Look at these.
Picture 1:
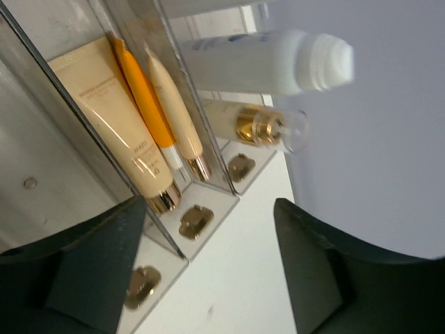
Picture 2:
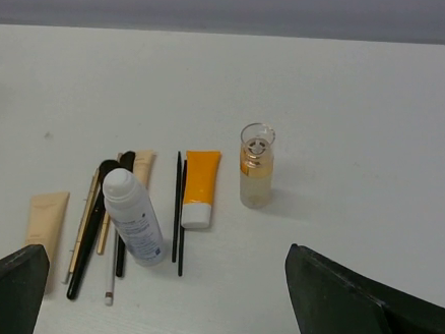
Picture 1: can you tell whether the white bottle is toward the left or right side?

right

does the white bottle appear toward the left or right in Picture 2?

left

